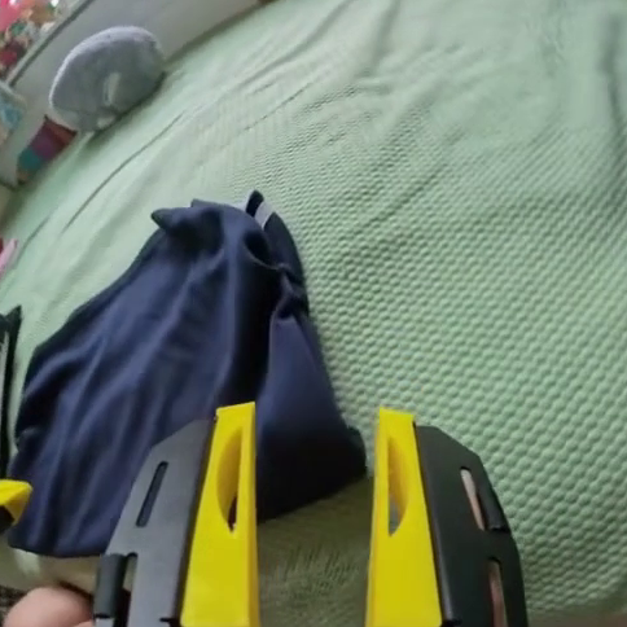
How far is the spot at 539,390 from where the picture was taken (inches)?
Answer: 6.8 inches.
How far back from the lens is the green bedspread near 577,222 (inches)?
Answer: 8.2 inches.
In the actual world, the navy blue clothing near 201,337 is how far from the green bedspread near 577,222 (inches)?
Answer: 11.5 inches.
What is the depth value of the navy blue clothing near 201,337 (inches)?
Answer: 11.6 inches.
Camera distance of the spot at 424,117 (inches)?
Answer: 12.4 inches.
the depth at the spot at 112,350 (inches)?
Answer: 14.1 inches.
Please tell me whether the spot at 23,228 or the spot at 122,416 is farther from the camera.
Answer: The spot at 23,228.
